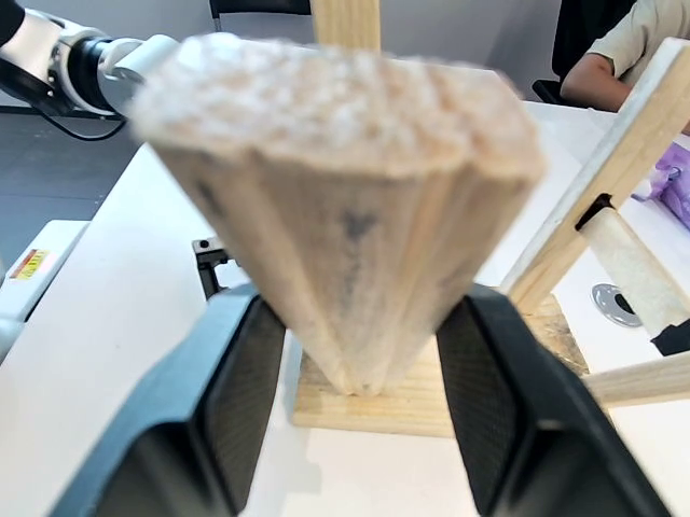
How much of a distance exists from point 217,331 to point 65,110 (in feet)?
1.216

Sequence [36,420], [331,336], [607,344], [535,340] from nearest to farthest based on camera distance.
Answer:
[535,340], [331,336], [36,420], [607,344]

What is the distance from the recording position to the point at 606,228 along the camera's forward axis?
0.180 meters

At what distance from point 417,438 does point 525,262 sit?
0.493ft

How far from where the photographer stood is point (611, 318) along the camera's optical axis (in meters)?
0.316

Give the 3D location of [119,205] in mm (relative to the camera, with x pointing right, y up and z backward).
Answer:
(-257, 77, -365)

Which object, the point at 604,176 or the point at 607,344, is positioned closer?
the point at 604,176

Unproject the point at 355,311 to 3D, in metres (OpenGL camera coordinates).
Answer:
(0.001, -0.008, -0.073)

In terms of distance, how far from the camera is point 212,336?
6.2 cm

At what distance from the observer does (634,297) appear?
0.156 meters

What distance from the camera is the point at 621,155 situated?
0.174 metres

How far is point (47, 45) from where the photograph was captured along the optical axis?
0.274m

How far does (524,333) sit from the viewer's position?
0.207ft

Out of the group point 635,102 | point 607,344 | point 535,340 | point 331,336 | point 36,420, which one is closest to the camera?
point 535,340

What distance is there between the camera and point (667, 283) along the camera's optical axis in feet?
0.479

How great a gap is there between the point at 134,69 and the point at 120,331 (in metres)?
0.208

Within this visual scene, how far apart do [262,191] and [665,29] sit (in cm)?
117.9

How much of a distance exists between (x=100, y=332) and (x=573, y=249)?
14.28 inches

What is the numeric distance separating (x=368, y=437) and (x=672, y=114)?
9.97 inches

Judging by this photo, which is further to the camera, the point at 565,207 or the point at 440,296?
the point at 565,207

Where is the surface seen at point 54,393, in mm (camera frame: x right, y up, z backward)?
(-211, -86, -232)

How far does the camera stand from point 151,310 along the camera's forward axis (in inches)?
11.15
